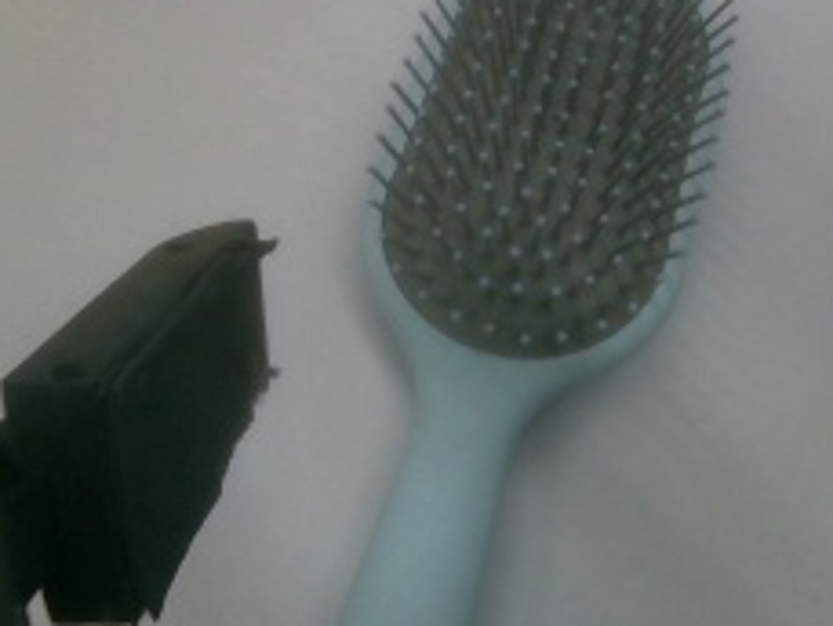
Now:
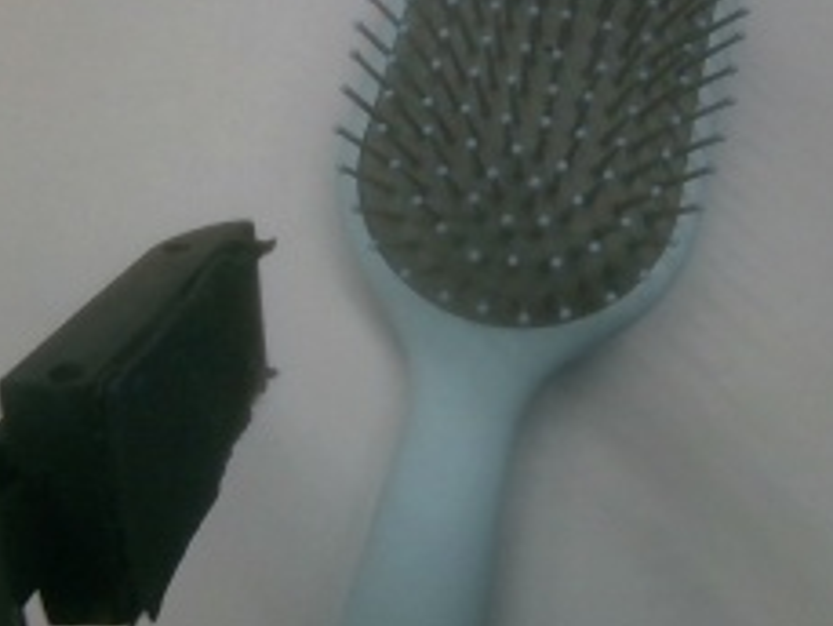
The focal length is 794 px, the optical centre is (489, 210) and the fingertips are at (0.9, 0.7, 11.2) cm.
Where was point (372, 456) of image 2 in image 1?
[374, 476]
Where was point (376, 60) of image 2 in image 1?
[406, 114]
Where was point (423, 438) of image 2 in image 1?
[425, 456]
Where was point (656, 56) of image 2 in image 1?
[648, 118]
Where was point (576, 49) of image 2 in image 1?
[581, 114]
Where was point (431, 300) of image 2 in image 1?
[440, 327]
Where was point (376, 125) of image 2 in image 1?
[404, 167]
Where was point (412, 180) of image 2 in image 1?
[431, 217]
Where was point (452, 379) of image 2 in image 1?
[455, 402]
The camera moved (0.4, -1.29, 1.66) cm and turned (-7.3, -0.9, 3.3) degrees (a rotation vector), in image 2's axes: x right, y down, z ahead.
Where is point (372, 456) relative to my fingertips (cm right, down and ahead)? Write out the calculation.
Same point in image 1: (374, 476)
Lens distortion: small
Corrected for the turn = (374, 476) rotated by (7.3, 0.9, -3.3) degrees = (402, 373)
Disparity in y = 373 - 456 = -83 px
Pixels from centre = 373 - 210 = 163 px
Depth = (focal length * move down - pixels from centre * move ahead) / disparity = (794 * (-1.29) - 163 * 1.66) / (-83) = (-1024.26 - 270.58) / (-83) = -1294.84 / (-83) = 15.6 cm
Right of the camera = (x - centre x) * depth / focal length = (372 - 489) * 15.6 / 794 = -2.3 cm
Down from the camera = (y - centre y) * depth / focal length = (456 - 210) * 15.6 / 794 = 4.8 cm
Offset = (right, down, depth) - fingertips = (-2.3, 4.8, 15.6) - (0.9, 0.7, 11.2) = (-3.2, 4.1, 4.4) cm
Is that point where the fingertips would close? no
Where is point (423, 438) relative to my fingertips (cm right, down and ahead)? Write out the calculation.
Same point in image 1: (425, 456)
Lens distortion: small
Corrected for the turn = (425, 456) rotated by (7.3, 0.9, -3.3) degrees = (450, 351)
Disparity in y = 351 - 438 = -87 px
Pixels from centre = 351 - 210 = 141 px
Depth = (focal length * move down - pixels from centre * move ahead) / disparity = (794 * (-1.29) - 141 * 1.66) / (-87) = (-1024.26 - 234.06) / (-87) = -1258.32 / (-87) = 14.5 cm
Right of the camera = (x - centre x) * depth / focal length = (423 - 489) * 14.5 / 794 = -1.2 cm
Down from the camera = (y - centre y) * depth / focal length = (438 - 210) * 14.5 / 794 = 4.2 cm
Offset = (right, down, depth) - fingertips = (-1.2, 4.2, 14.5) - (0.9, 0.7, 11.2) = (-2.1, 3.5, 3.3) cm
Is that point where the fingertips would close? no
